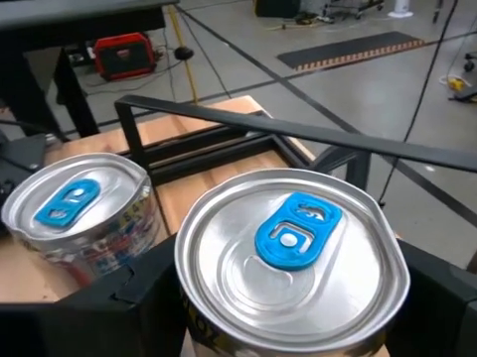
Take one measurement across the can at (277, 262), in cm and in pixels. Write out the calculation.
True size ≈ 5.5 cm
Edge pixels: (176, 263), (403, 261)
Size in the image = √((403 − 176)² + (263 − 261)²) = 227 px
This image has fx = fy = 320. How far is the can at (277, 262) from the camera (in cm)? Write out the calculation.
Distance = focal length × true size ÷ size in the image = 320 × 5.5 ÷ 227 = 7.8 cm
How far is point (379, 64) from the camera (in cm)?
281.7
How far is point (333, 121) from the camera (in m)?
2.135
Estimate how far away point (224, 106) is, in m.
0.564
